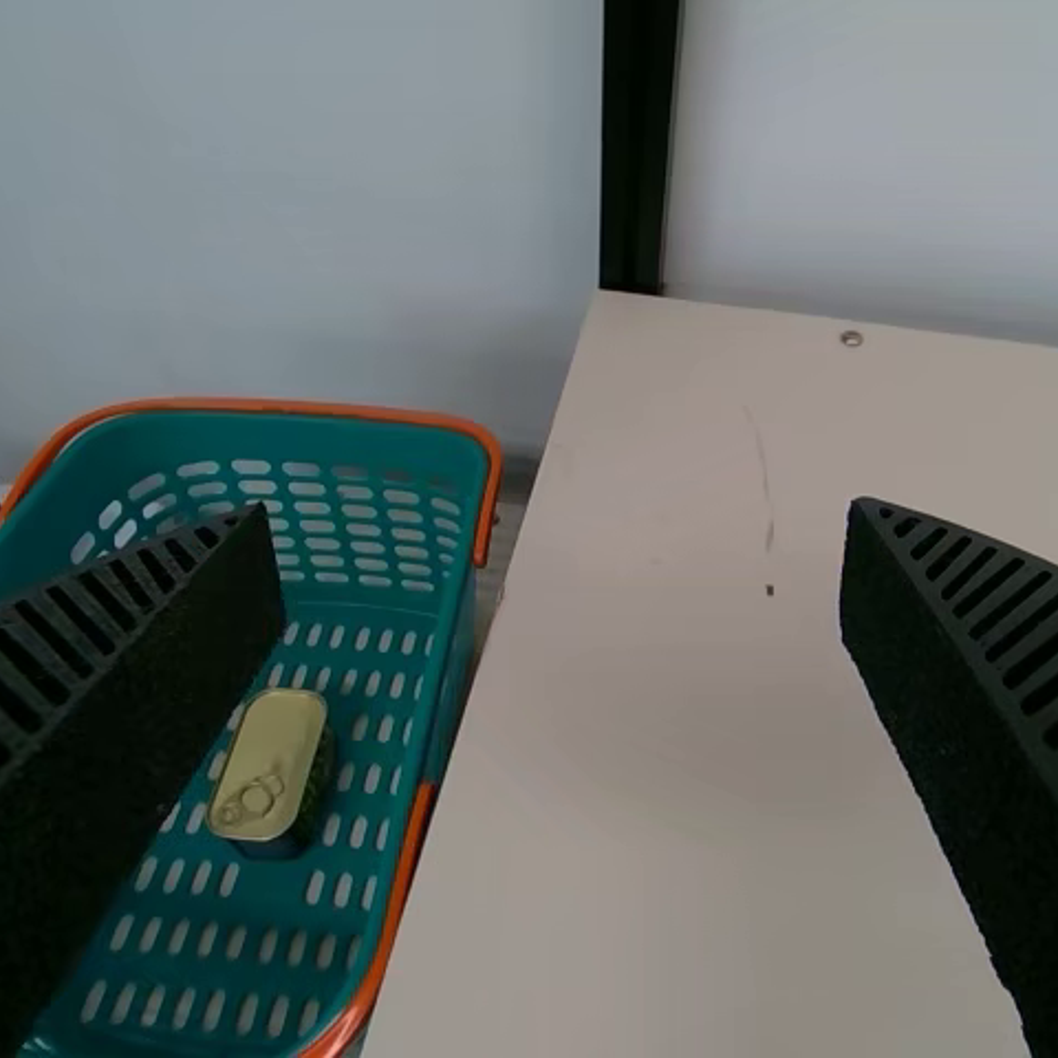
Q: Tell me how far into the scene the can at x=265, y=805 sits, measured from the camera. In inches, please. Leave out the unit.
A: 20.6
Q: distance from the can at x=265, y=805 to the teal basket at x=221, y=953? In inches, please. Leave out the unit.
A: 3.6
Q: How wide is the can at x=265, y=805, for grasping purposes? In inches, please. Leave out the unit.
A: 2.5
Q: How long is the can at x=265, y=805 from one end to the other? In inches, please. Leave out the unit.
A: 4.1
